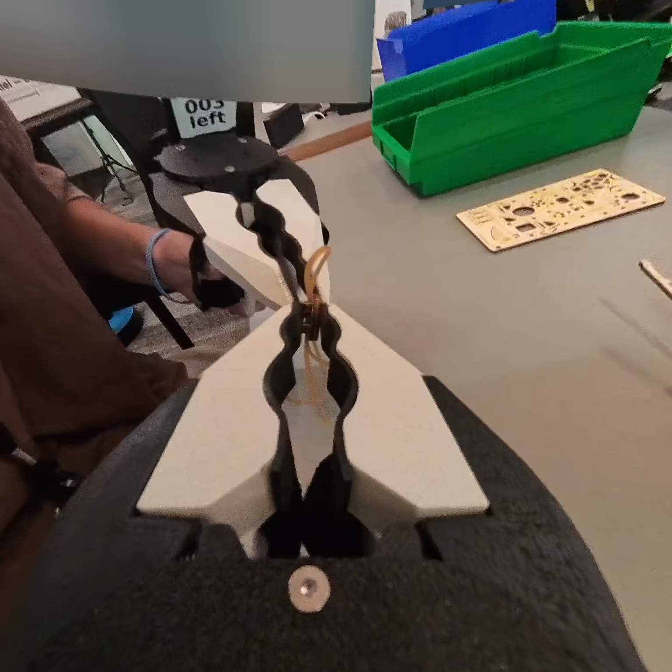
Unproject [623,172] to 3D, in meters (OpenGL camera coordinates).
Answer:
(0.317, 0.181, -0.420)

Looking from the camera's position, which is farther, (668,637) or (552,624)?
(668,637)

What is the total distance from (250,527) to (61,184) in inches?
16.47

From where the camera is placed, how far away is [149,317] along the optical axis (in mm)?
1707

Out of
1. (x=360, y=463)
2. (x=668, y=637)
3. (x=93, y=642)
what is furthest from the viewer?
(x=668, y=637)

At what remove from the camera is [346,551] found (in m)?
0.195

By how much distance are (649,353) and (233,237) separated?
0.281 metres

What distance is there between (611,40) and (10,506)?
2.486ft

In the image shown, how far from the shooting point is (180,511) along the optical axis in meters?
0.061

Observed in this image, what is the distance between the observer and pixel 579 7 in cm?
92.2

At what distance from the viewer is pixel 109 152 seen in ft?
12.261

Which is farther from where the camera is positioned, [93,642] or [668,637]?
[668,637]

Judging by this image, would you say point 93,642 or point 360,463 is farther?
point 360,463

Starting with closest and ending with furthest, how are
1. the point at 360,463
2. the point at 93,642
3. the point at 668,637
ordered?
the point at 93,642 < the point at 360,463 < the point at 668,637

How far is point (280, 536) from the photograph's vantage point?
8.16 inches

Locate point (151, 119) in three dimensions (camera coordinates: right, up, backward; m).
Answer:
(-0.635, 0.734, -1.184)

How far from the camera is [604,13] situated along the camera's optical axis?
3.056 ft

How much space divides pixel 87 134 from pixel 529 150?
173.12 inches

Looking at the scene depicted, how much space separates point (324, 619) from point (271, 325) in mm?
85

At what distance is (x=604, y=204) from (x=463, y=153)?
0.164 m

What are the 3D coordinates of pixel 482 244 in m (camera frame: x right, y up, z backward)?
(0.152, 0.095, -0.385)

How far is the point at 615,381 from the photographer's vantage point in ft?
0.797

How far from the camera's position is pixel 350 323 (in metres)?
0.120
